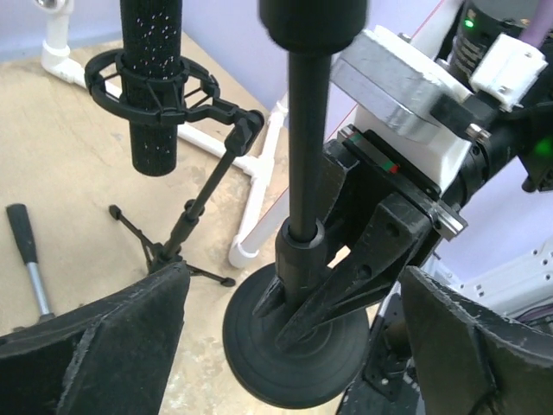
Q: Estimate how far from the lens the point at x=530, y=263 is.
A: About 43.6 cm
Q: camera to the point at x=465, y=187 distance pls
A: About 20.3 cm
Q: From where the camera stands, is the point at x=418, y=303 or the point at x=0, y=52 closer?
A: The point at x=418, y=303
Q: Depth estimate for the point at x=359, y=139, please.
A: About 18.4 cm
